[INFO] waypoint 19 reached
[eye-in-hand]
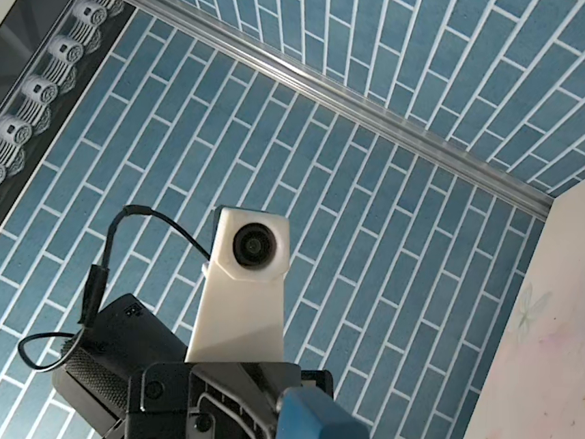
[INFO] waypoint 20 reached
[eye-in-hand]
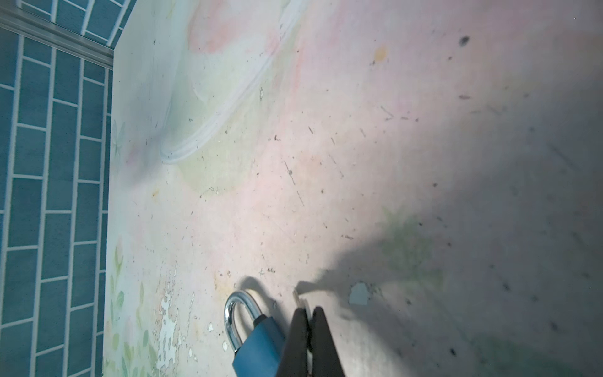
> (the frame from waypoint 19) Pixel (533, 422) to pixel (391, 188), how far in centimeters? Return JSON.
{"answer_cm": 45.5}
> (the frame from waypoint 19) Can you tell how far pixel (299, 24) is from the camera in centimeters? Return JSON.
{"answer_cm": 79.2}
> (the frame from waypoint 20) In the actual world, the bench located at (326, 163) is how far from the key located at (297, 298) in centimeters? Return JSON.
{"answer_cm": 7.5}
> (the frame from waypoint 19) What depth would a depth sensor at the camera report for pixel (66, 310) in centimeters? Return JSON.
{"answer_cm": 80.4}
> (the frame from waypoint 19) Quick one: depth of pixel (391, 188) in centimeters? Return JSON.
{"answer_cm": 84.1}
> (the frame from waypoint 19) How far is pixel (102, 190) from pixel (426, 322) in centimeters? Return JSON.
{"answer_cm": 59.7}
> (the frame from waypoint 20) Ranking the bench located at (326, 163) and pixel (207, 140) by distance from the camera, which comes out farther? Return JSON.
{"answer": "pixel (207, 140)"}
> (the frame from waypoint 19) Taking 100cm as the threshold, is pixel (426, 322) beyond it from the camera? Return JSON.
{"answer": false}
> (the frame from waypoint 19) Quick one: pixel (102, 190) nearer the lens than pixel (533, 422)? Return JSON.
{"answer": false}
